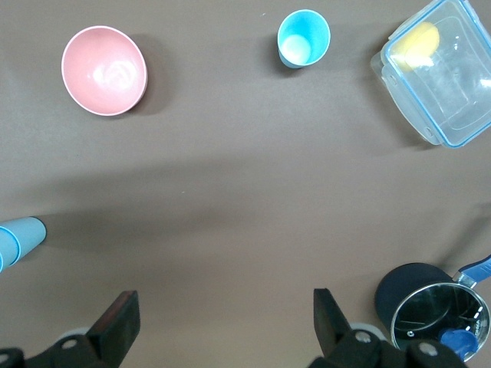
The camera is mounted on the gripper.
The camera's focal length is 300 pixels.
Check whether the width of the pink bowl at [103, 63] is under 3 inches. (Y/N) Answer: N
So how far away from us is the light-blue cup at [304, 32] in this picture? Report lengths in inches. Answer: 19.1 inches
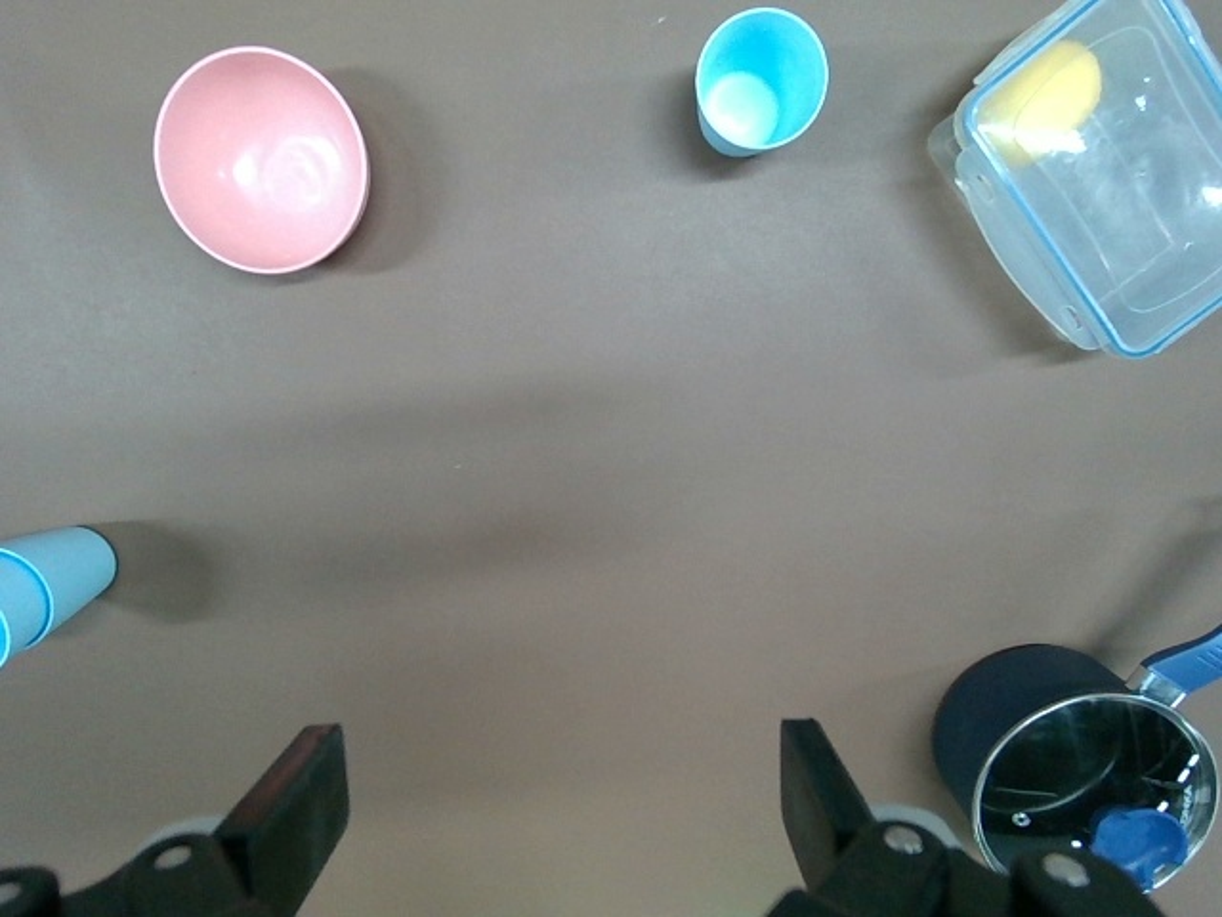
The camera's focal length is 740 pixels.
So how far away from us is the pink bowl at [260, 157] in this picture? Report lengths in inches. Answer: 19.6 inches
